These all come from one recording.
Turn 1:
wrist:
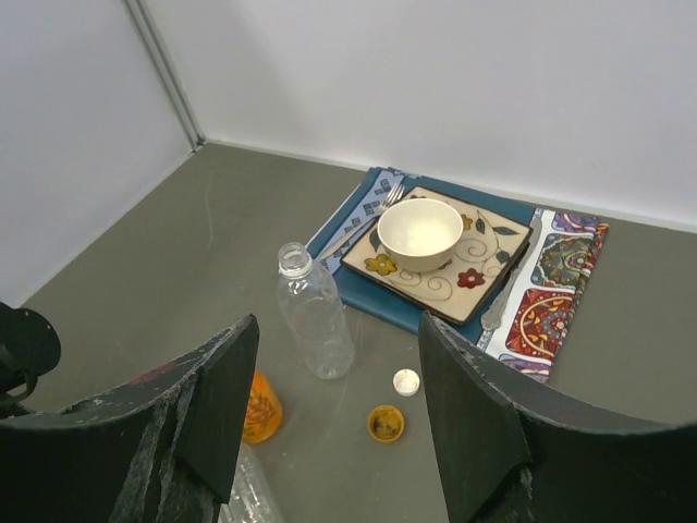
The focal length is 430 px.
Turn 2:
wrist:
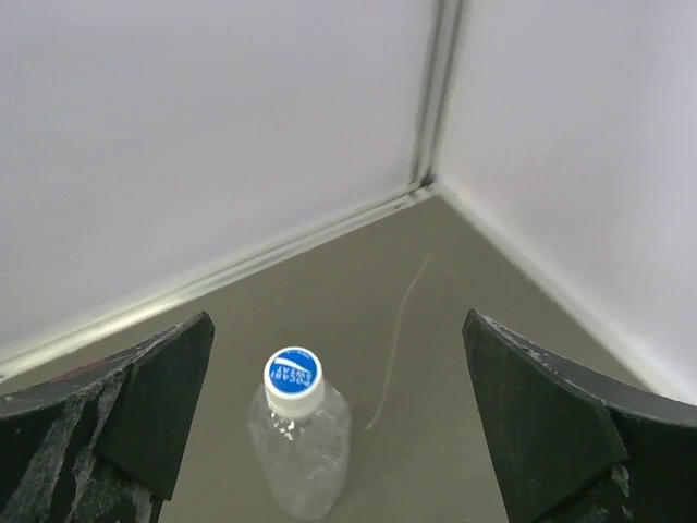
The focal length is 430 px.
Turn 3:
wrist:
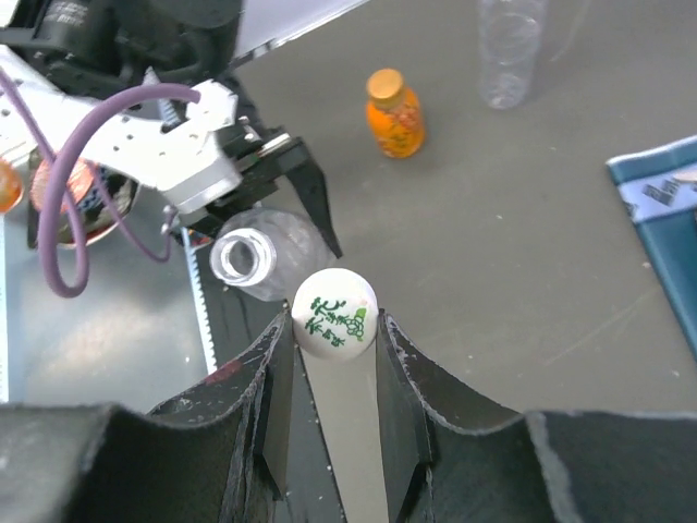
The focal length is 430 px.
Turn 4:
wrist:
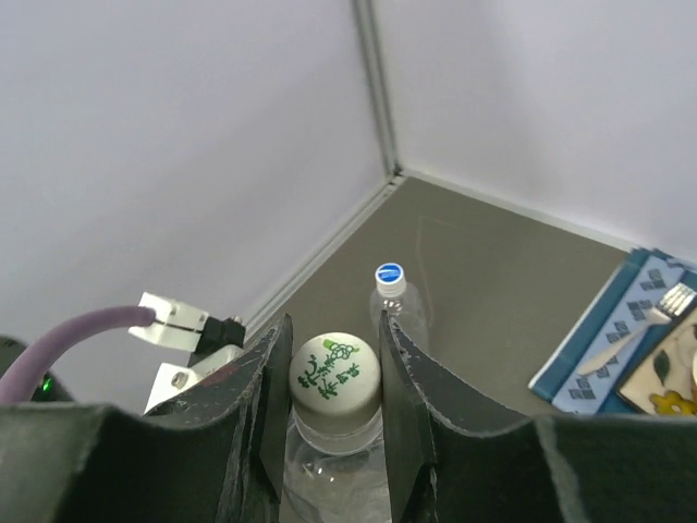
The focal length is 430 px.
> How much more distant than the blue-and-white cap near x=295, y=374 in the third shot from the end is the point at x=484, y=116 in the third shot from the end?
Depth difference is 328 millimetres.
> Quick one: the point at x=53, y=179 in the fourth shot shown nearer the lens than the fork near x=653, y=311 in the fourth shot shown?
Yes
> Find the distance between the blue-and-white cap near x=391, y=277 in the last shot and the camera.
That's 451 millimetres.
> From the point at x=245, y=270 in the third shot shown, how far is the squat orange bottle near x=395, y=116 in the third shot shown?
It's about 319 millimetres.
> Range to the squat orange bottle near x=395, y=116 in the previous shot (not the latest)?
About 484 millimetres from the camera.
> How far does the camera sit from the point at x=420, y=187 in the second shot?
I'd say 677 millimetres.
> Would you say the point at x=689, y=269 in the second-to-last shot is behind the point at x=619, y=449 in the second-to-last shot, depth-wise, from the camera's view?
Yes
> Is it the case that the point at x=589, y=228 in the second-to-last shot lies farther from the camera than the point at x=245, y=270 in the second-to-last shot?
Yes
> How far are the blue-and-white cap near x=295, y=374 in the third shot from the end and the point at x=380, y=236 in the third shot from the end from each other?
About 378 millimetres apart.
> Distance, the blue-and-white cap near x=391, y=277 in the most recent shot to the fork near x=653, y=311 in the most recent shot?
It's about 398 millimetres.
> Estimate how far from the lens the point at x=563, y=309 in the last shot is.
Around 616 millimetres.
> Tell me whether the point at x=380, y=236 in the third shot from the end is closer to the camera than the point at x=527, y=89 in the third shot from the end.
No
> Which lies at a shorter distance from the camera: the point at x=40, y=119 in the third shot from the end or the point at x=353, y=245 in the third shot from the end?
The point at x=40, y=119 in the third shot from the end sits closer.
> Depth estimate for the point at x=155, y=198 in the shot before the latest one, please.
Roughly 660 millimetres from the viewpoint.
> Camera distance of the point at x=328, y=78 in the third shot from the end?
Its depth is about 490 millimetres.
